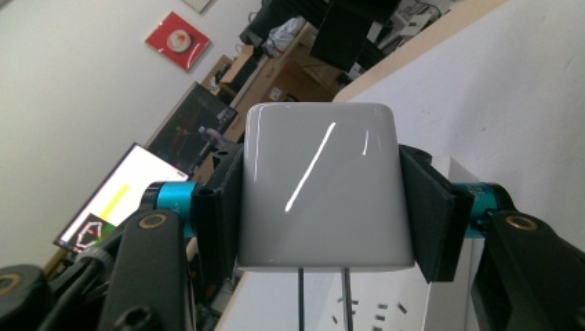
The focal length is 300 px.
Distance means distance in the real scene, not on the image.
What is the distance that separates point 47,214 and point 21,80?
1.193 metres

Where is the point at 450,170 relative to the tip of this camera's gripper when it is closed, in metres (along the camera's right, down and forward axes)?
(0.091, -0.004, 0.077)

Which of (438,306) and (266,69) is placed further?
(266,69)

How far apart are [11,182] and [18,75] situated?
36.98 inches

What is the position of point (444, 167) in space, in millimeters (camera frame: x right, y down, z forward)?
(99, 1, 194)

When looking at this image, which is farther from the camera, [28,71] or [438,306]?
[28,71]

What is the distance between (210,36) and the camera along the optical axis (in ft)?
10.699

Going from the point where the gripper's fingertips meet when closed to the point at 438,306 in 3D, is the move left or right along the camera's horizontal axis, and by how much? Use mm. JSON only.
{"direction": "right", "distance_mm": 65}

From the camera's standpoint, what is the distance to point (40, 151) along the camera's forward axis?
8.552ft

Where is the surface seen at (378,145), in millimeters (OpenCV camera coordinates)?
(25, -6, 87)

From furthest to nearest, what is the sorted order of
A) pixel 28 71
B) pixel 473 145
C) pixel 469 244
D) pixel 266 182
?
1. pixel 28 71
2. pixel 473 145
3. pixel 469 244
4. pixel 266 182

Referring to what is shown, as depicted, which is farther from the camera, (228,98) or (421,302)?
(228,98)

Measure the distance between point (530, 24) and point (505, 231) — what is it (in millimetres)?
279

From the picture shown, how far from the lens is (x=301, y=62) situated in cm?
274.1

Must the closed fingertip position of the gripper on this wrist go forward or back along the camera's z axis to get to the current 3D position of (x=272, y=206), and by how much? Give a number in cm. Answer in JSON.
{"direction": "back", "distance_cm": 3.3}

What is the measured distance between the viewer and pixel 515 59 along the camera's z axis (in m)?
0.242

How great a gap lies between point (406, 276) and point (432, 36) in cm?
35.8

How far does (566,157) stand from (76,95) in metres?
3.407

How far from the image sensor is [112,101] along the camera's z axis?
9.311ft

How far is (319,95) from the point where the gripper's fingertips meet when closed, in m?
2.747

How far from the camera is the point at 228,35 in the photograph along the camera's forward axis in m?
3.336

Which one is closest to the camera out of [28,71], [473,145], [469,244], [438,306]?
[438,306]

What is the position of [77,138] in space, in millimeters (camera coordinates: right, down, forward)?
(-1961, -245, 2711)

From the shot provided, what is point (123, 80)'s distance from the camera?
9.488 feet

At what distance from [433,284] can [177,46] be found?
3490 millimetres

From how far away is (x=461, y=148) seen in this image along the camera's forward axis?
0.773ft

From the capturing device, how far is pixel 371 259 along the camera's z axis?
81 millimetres
